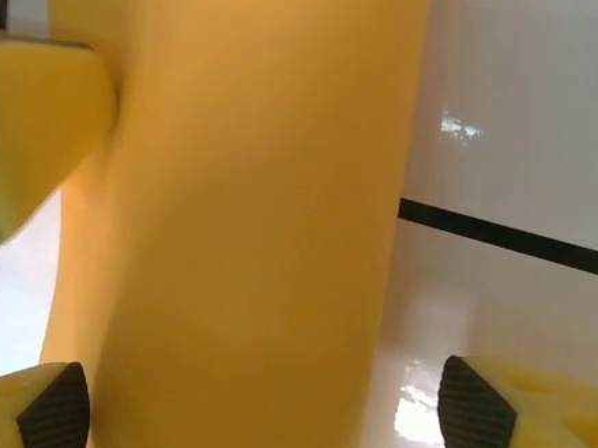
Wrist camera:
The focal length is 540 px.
> How far is the point at <225, 279> from me, looking through this camera in cm? No need to be exact. Don't use digits.
Nine centimetres
> Can you tell how far the point at <258, 416> is from the camera in cm? No need to be exact. Don't use digits.
Ten centimetres
> Quick one: depth of the point at <440, 72> in cm? No need to be exact. Don't use digits.
Ten centimetres
> Report the depth value at the point at <417, 64>. I need it in cm. No need to be exact. Don't use digits.
Nine centimetres
> What's the distance from my viewpoint to the point at <244, 38> in cm? No need to be exact. Don't use digits.
Nine centimetres
> Judging from the image, how far is the point at <323, 145> from the point at <225, 279> in cm? No need to be exact. Don't use digits.
Three centimetres
